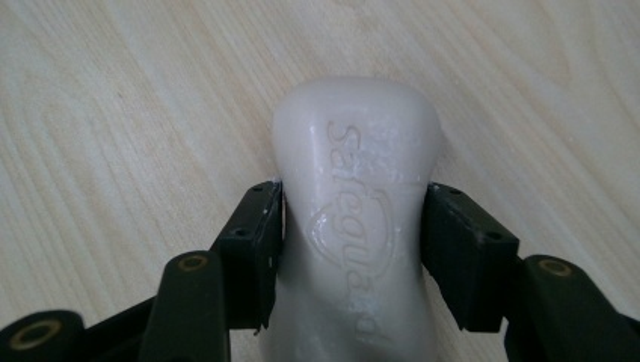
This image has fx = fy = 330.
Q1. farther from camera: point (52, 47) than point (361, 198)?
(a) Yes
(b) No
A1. a

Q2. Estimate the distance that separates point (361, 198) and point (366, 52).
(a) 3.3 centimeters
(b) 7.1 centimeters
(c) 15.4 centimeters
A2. b

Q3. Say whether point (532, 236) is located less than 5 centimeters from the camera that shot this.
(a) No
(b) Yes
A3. a

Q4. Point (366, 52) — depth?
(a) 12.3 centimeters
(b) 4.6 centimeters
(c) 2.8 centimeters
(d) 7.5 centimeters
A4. a

